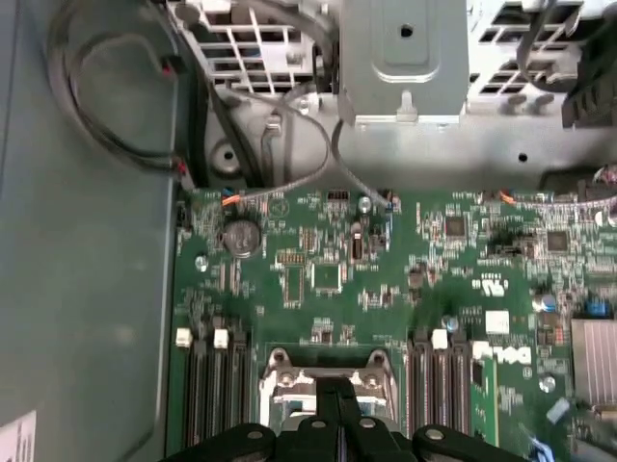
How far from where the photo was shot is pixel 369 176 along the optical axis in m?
0.240

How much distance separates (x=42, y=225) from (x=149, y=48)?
0.297 ft

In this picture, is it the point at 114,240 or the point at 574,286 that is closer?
the point at 114,240

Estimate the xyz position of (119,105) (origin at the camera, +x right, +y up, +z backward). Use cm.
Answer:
(-8.3, 5.7, -16.5)

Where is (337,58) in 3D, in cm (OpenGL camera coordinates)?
(1.3, 7.9, -16.8)

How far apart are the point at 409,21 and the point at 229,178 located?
14.0 cm

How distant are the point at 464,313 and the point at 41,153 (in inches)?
8.23

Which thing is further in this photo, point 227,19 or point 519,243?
point 519,243

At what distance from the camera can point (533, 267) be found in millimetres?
216

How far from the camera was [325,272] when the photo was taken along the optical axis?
220mm

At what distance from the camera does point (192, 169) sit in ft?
0.749

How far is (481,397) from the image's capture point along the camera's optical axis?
0.190 m

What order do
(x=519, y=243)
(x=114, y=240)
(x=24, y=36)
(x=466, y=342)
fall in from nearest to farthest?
(x=24, y=36), (x=114, y=240), (x=466, y=342), (x=519, y=243)

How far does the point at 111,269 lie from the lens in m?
0.161

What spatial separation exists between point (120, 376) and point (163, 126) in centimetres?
13.1

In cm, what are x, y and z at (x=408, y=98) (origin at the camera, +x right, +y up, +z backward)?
(3.8, 5.2, -14.4)

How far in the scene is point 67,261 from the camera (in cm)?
13.2

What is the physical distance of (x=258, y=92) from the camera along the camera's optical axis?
0.238m

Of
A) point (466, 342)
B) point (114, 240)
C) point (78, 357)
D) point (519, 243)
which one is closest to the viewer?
point (78, 357)

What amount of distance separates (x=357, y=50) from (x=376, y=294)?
5.05 inches

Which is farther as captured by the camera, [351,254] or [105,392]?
[351,254]

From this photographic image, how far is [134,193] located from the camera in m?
0.180

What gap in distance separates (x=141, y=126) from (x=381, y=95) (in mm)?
117
